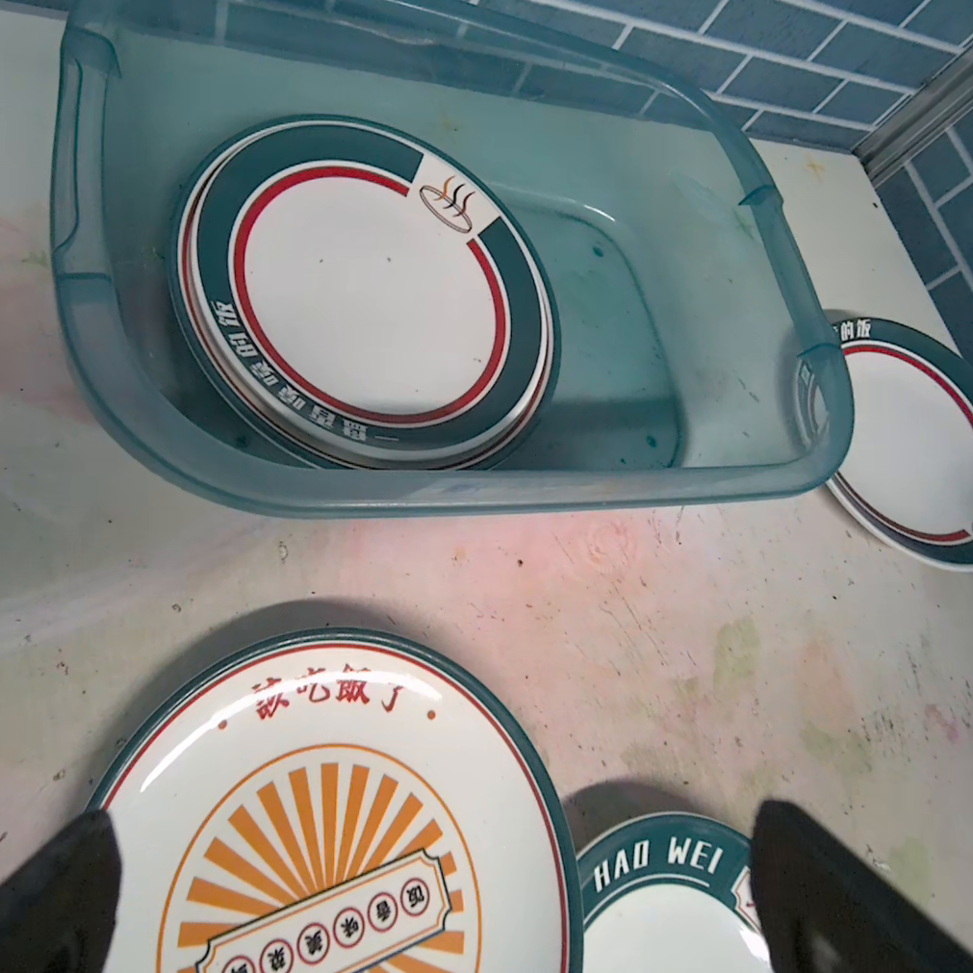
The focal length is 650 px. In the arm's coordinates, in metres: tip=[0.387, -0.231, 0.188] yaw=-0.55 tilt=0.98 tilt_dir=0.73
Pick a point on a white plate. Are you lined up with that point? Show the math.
White plate: pixel (332, 805)
Spot straight below the gripper: (252, 796)
Offset right in the image ≈ 0.030 m
Offset up in the image ≈ -0.004 m
Image right, in the arm's axes = (cos(yaw), sin(yaw)) = (cos(-0.55), sin(-0.55)) = (0.853, -0.523)
Image up, in the arm's axes = (-sin(yaw), cos(yaw)) = (0.523, 0.853)
Move = offset right × image right + offset up × image up = 0.030 × (0.853, -0.523) + (-0.004) × (0.523, 0.853) = (0.023, -0.019) m
New position = tip + move = (0.387, -0.231) + (0.023, -0.019) = (0.410, -0.250) m
Distance to move = √(0.023² + (-0.019)²) = 0.030 m
Lined up (within 0.02 m)? 0.030 ≥ 0.02, so no
